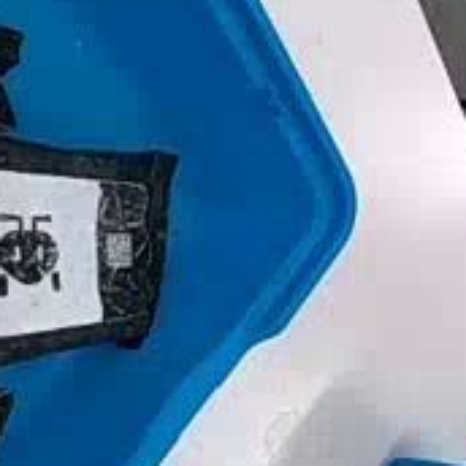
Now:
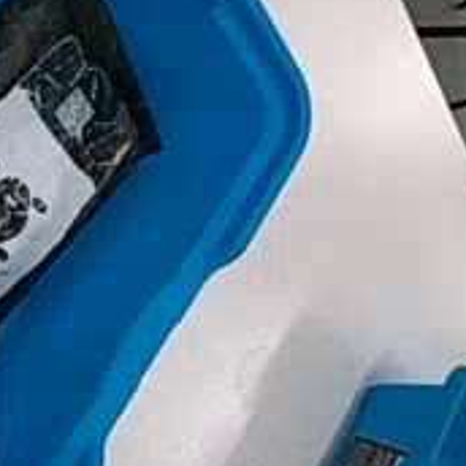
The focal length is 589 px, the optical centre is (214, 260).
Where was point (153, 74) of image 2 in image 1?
[218, 161]
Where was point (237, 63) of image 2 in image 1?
[293, 162]
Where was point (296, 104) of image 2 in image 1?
[343, 198]
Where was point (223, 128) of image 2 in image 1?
[276, 215]
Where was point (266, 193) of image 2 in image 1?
[309, 279]
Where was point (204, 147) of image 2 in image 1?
[257, 230]
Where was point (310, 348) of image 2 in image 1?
[339, 416]
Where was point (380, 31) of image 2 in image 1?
[433, 123]
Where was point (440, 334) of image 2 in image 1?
out of view
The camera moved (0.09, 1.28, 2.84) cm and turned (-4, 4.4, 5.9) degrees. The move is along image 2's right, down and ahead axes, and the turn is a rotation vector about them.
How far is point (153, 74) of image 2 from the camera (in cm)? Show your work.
Match in image 1: (218, 161)
Lens distortion: small
Corrected for the turn = (218, 161) rotated by (4, -4.4, -5.9) degrees = (160, 120)
Shift in y = 120 - 74 = 46 px
Pixels from centre = 120 - 260 = -140 px
Depth = (focal length * move down - pixels from centre * move ahead) / shift = (589 * 1.28 - (-140) * 2.84) / 46 = (753.92 - (-397.6)) / 46 = 1151.52 / 46 = 25.0 cm
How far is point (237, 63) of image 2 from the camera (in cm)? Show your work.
Match in image 1: (293, 162)
Lens distortion: small
Corrected for the turn = (293, 162) rotated by (4, -4.4, -5.9) degrees = (236, 115)
Shift in y = 115 - 63 = 52 px
Pixels from centre = 115 - 260 = -145 px
Depth = (focal length * move down - pixels from centre * move ahead) / shift = (589 * 1.28 - (-145) * 2.84) / 52 = (753.92 - (-411.8)) / 52 = 1165.72 / 52 = 22.4 cm
